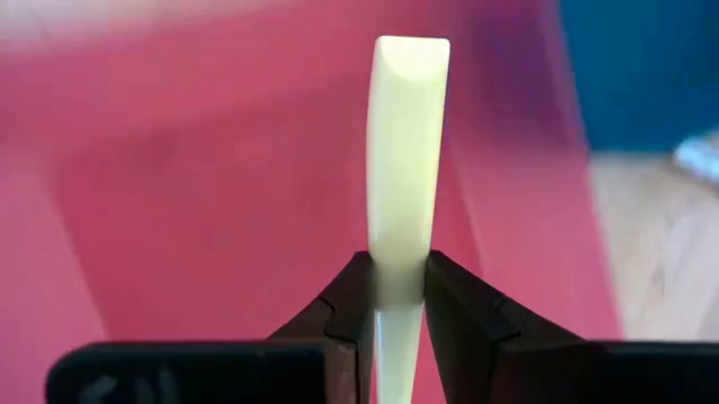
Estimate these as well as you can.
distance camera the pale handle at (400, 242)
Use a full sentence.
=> The camera sees the pale handle at (400, 242) at a depth of 9.6 cm.
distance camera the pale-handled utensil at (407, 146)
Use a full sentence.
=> The camera sees the pale-handled utensil at (407, 146) at a depth of 8.9 cm.
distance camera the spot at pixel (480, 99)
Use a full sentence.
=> The camera sees the spot at pixel (480, 99) at a depth of 17.9 cm.
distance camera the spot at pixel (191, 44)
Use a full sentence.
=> The camera sees the spot at pixel (191, 44) at a depth of 15.0 cm.
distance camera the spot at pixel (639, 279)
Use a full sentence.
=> The camera sees the spot at pixel (639, 279) at a depth of 21.2 cm.
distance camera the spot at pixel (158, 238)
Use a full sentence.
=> The camera sees the spot at pixel (158, 238) at a depth of 14.9 cm.
